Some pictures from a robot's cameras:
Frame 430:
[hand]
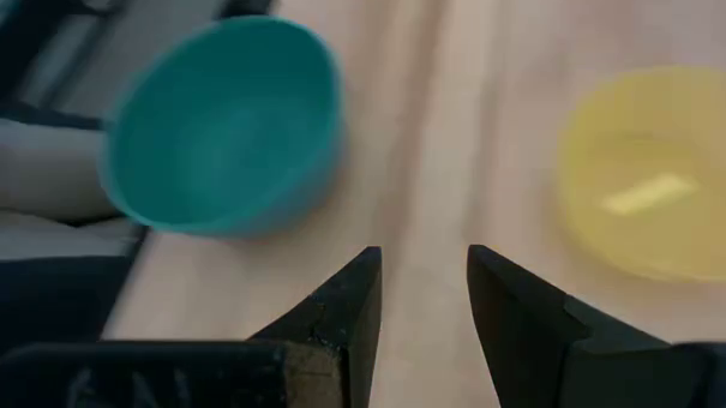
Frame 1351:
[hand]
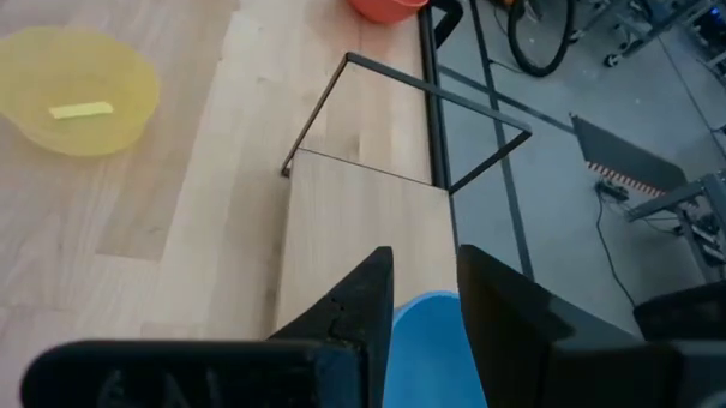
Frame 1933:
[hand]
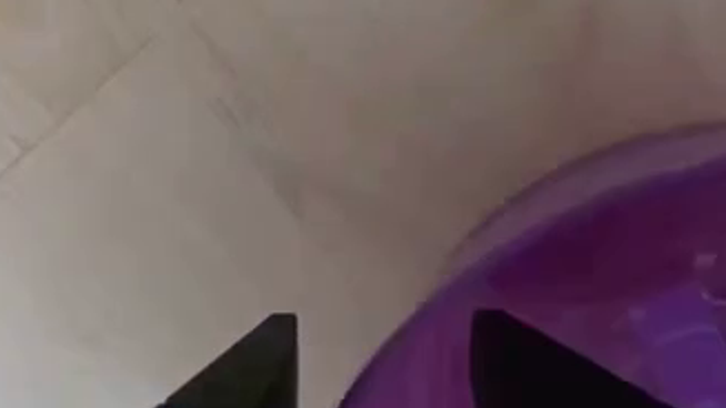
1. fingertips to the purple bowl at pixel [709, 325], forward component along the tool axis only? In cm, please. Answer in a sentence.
Counting only the direction the gripper points, the purple bowl at pixel [709, 325] is ahead of the jaw tips by 1.1 centimeters.
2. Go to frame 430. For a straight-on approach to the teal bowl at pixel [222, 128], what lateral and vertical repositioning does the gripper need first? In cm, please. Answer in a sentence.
Aligning the claw with the teal bowl at pixel [222, 128] in the gripper frame takes 12.9 centimeters left and 0.3 centimeters up.
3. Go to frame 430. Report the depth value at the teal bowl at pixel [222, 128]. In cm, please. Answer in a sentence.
The estimated depth of the teal bowl at pixel [222, 128] from the camera is 28.0 centimeters.
